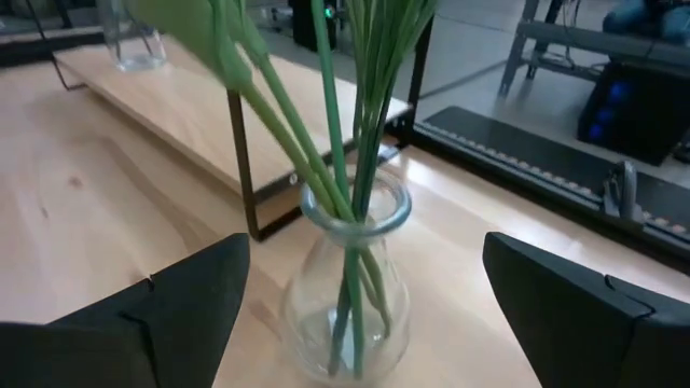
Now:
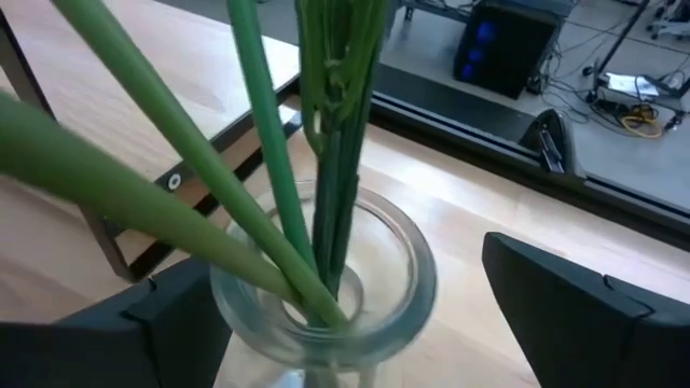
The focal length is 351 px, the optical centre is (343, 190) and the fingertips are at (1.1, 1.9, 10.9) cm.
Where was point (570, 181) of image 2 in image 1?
[629, 226]
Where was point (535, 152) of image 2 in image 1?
[599, 198]
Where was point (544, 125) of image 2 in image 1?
[614, 175]
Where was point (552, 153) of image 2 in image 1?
[614, 200]
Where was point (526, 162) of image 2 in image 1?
[587, 206]
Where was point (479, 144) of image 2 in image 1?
[547, 189]
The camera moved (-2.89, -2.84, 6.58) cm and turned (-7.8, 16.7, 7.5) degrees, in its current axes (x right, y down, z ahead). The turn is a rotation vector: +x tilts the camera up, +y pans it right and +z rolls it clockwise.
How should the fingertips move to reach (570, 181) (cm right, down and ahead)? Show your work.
Match in image 1: (629, 226)
Lens distortion: small
Corrected for the turn = (629, 226) rotated by (7.8, -16.7, -7.5) degrees = (488, 150)
Parallax in x = 488 - 570 = -82 px
Pixels from centre = 488 - 343 = 145 px
Depth = (focal length * move right - pixels from centre * move ahead) / parallax = (351 * (-2.89) - 145 * 6.58) / (-82) = (-1014.39 - 954.1) / (-82) = -1968.49 / (-82) = 24.0 cm
Right of the camera: about 15.8 cm
Down from the camera: about -0.6 cm
Offset = (right, down, depth) - fingertips = (15.8, -0.6, 24.0) - (1.1, 1.9, 10.9) = (14.7, -2.5, 13.1) cm
If I closed now, would that point be between the fingertips? no
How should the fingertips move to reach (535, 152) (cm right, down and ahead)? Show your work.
Match in image 1: (599, 198)
Lens distortion: small
Corrected for the turn = (599, 198) rotated by (7.8, -16.7, -7.5) degrees = (465, 129)
Parallax in x = 465 - 535 = -70 px
Pixels from centre = 465 - 343 = 122 px
Depth = (focal length * move right - pixels from centre * move ahead) / parallax = (351 * (-2.89) - 122 * 6.58) / (-70) = (-1014.39 - 802.76) / (-70) = -1817.15 / (-70) = 26.0 cm
Right of the camera: about 14.4 cm
Down from the camera: about -2.9 cm
Offset = (right, down, depth) - fingertips = (14.4, -2.9, 26.0) - (1.1, 1.9, 10.9) = (13.3, -4.8, 15.1) cm
If I closed now, would that point be between the fingertips? no
